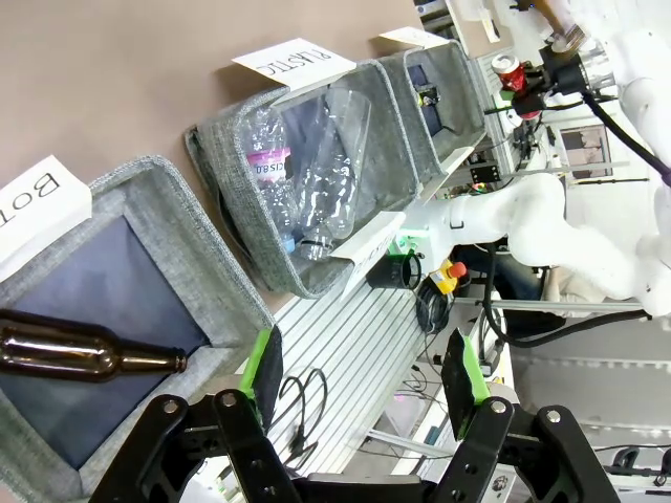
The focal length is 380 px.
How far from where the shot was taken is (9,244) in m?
0.200

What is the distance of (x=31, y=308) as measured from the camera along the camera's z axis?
0.278 meters

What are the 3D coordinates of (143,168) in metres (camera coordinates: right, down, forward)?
(-0.143, -0.071, 0.268)

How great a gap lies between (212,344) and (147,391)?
0.310 ft

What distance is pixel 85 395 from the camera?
309 mm

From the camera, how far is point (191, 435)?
90 mm

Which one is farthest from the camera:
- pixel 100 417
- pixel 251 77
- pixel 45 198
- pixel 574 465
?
pixel 251 77

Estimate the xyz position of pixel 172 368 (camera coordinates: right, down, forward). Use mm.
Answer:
(-165, 116, 374)

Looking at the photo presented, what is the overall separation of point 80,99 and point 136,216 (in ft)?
0.454

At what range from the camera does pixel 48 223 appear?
217 mm

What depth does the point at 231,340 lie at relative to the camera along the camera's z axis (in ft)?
1.330

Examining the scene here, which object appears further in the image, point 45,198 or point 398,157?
point 398,157

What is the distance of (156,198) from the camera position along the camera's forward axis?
0.322m

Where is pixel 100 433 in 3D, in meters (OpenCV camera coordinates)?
(-0.232, 0.178, 0.313)

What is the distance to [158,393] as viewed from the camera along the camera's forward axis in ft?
1.184

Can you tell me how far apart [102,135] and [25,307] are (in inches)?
7.26

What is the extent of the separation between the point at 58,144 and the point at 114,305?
0.173m

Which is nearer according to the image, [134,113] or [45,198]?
[45,198]

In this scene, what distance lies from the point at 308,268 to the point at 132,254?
215 mm

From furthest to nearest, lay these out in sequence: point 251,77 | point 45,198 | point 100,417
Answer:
point 251,77 > point 100,417 > point 45,198

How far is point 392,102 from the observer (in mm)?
513

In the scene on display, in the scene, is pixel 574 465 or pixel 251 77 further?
pixel 251 77

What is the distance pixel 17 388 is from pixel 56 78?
301 millimetres
